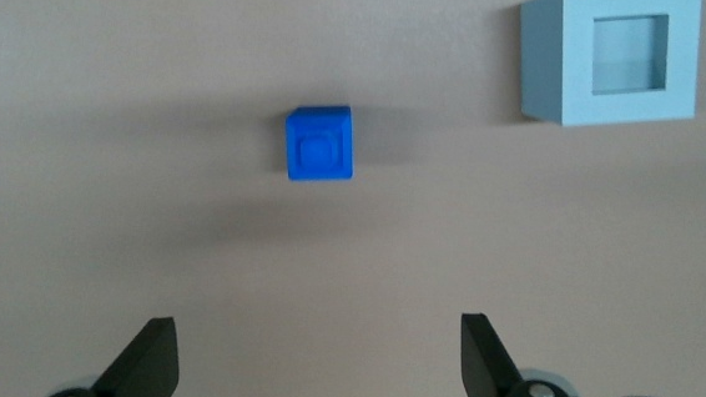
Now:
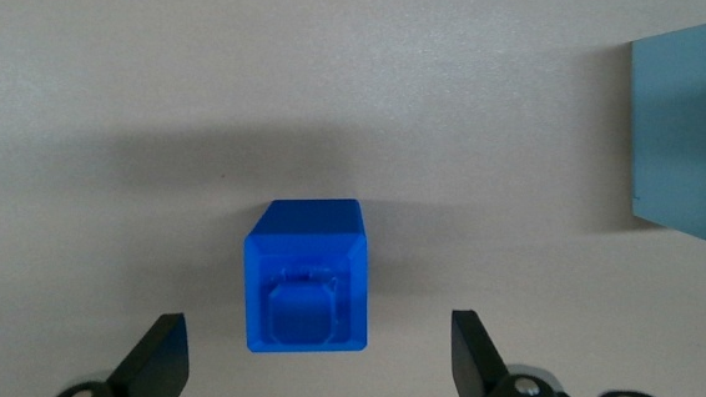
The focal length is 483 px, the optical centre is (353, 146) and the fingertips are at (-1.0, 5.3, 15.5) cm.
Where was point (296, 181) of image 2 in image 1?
[311, 95]
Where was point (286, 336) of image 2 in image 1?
[309, 166]
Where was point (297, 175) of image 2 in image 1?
[312, 91]
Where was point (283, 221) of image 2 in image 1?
[306, 110]
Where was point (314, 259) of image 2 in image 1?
[323, 127]
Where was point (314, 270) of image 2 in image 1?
[323, 133]
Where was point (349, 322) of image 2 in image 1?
[343, 161]
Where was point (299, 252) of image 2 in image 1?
[315, 125]
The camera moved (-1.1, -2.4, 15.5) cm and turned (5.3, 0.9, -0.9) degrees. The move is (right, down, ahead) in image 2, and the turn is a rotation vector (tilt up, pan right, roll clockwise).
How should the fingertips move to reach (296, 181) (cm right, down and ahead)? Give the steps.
Match in image 1: (311, 95)
Lens distortion: small
With the camera's turn undone = (311, 95) rotated by (-5.3, -0.9, 0.9) degrees = (304, 139)
Shift in y = 139 - 181 = -42 px
Pixels from centre = 139 - 146 = -7 px
Depth = (focal length × move down - pixels from centre × move ahead) / shift = (483 × (-2.4) - (-7) × 15.5) / (-42) = (-1159.2 - (-108.5)) / (-42) = -1050.7 / (-42) = 25.0 cm
Right of the camera = (x - centre x) × depth / focal length = (296 - 353) × 25.0 / 483 = -3.0 cm
Down from the camera = (y - centre y) × depth / focal length = (181 - 146) × 25.0 / 483 = 1.8 cm
Offset = (right, down, depth) - fingertips = (-3.0, 1.8, 25.0) - (-1.0, 5.3, 15.5) = (-2.0, -3.5, 9.5) cm
Is that point where the fingertips would close? no
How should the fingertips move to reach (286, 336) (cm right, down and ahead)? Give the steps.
Match in image 1: (309, 166)
Lens distortion: small
With the camera's turn undone = (309, 166) rotated by (-5.3, -0.9, 0.9) degrees = (300, 210)
Shift in y = 210 - 336 = -126 px
Pixels from centre = 210 - 146 = 64 px
Depth = (focal length × move down - pixels from centre × move ahead) / shift = (483 × (-2.4) - 64 × 15.5) / (-126) = (-1159.2 - 992) / (-126) = -2151.2 / (-126) = 17.1 cm
Right of the camera = (x - centre x) × depth / focal length = (286 - 353) × 17.1 / 483 = -2.4 cm
Down from the camera = (y - centre y) × depth / focal length = (336 - 146) × 17.1 / 483 = 6.7 cm
Offset = (right, down, depth) - fingertips = (-2.4, 6.7, 17.1) - (-1.0, 5.3, 15.5) = (-1.4, 1.4, 1.6) cm
Is that point where the fingertips would close? maybe
